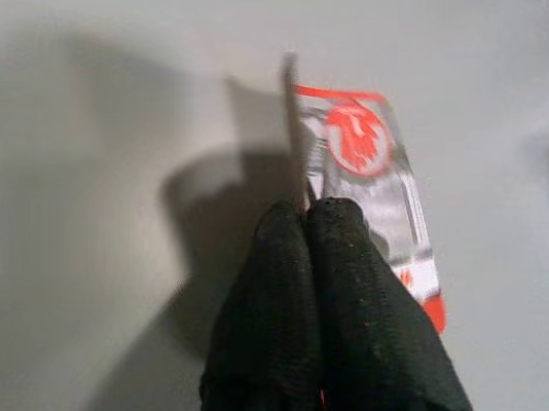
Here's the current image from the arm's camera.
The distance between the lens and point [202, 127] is five inches.
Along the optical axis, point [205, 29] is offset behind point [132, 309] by two inches.
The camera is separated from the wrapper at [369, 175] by five inches.
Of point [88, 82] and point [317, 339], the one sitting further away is point [88, 82].
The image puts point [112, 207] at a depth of four inches.
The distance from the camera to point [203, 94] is five inches.
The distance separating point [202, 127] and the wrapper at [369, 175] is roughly two inches.
